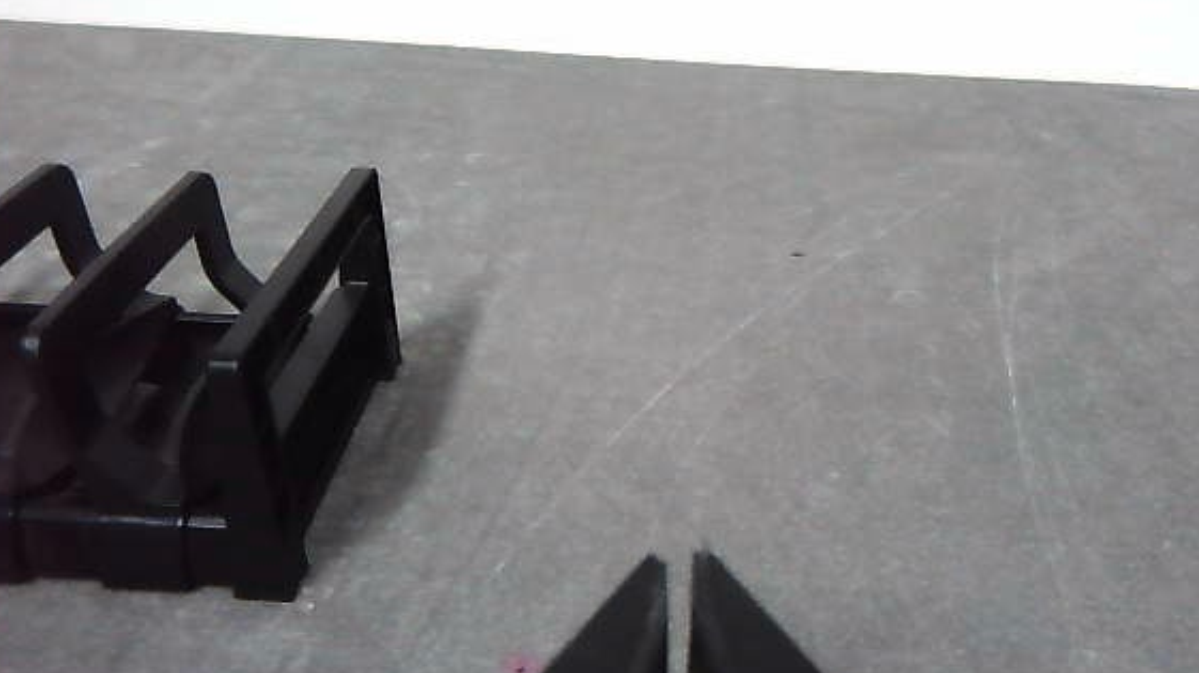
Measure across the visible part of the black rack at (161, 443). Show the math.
Physical size ~ 13.0 cm
Opposite edges: (182, 589), (188, 175)
Apparent size = sqrt((188 - 182)**2 + (589 - 175)**2) = 414 px
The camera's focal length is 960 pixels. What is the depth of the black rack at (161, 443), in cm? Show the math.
Depth = focal length * physical size / apparent size = 960 * 13.0 / 414 = 30.1 cm
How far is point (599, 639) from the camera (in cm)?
9.7
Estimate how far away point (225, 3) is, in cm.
68.2
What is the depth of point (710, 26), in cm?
68.4
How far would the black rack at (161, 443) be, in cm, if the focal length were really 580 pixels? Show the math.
Depth = focal length * physical size / apparent size = 580 * 13.0 / 414 = 18.2 cm
